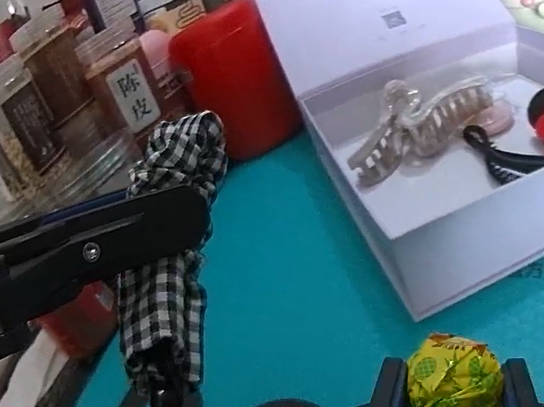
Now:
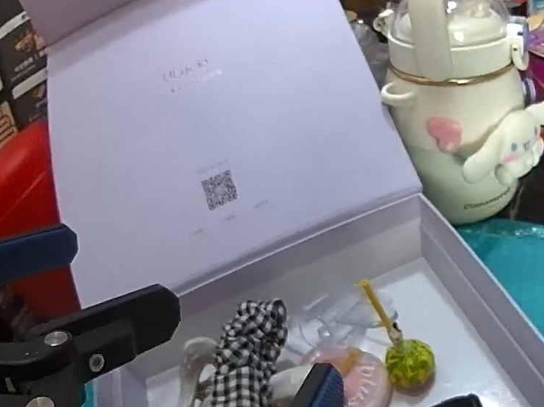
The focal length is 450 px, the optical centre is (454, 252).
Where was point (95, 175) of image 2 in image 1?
[301, 17]
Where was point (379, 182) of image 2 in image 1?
[491, 18]
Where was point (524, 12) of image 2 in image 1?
out of view
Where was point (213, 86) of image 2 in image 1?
out of view
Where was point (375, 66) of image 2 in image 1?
out of view
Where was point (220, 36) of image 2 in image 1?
out of view
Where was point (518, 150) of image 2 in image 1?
out of view
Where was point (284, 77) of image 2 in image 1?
out of view
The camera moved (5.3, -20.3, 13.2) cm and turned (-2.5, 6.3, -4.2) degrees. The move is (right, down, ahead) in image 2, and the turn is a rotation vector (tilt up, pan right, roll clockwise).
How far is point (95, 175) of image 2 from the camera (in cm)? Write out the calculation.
Match in image 1: (301, 17)
Lens distortion: too large to triangulate
Depth ≈ 20.7 cm
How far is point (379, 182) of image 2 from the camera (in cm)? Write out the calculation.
Match in image 1: (491, 18)
Lens distortion: too large to triangulate
Depth ≈ 25.4 cm
